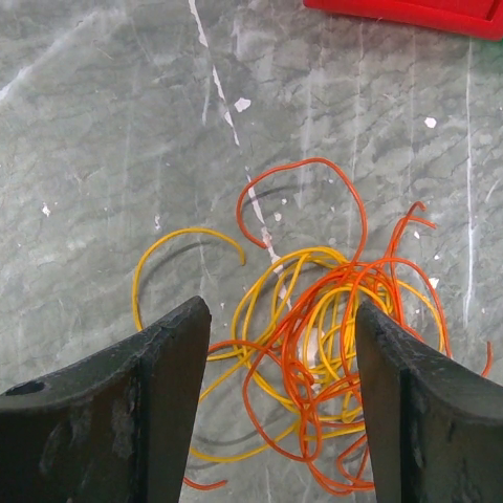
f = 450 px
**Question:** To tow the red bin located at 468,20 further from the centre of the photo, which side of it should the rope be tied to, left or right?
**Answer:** right

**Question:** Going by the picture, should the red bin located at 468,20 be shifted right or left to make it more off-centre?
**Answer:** right

